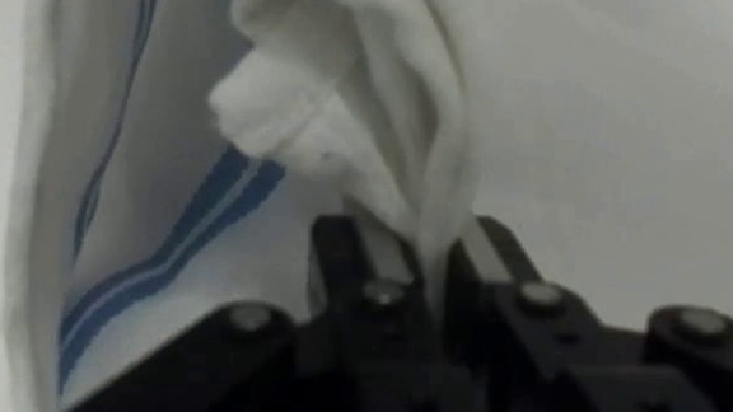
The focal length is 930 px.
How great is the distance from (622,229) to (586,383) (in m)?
0.18

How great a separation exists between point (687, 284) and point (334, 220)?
0.499 feet

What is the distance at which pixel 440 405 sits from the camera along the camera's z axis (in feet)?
0.34

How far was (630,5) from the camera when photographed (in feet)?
0.89

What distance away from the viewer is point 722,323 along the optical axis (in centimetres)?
13.1

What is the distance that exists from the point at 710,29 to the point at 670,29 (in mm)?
11

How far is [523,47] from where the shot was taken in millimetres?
273

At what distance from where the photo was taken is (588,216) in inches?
11.00

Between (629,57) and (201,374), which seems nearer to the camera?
(201,374)

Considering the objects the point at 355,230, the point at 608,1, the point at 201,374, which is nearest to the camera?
the point at 201,374

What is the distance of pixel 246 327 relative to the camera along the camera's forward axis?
0.12 meters

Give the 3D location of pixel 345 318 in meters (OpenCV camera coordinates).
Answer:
(-0.003, 0.015, 0.129)

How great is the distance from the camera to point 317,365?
125mm

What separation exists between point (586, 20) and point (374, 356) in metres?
0.18

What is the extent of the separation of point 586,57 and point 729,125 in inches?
1.71

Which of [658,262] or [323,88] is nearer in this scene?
[323,88]

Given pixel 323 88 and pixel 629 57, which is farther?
pixel 629 57

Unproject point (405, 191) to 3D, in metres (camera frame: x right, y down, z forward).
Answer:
(0.006, -0.003, 0.162)

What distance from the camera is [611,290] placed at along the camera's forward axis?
0.28 meters

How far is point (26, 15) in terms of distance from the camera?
0.877 ft

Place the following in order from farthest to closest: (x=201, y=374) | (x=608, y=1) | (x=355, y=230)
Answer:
(x=608, y=1), (x=355, y=230), (x=201, y=374)

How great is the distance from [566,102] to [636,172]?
1.10 inches

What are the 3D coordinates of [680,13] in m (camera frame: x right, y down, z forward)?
(0.086, -0.054, 0.272)
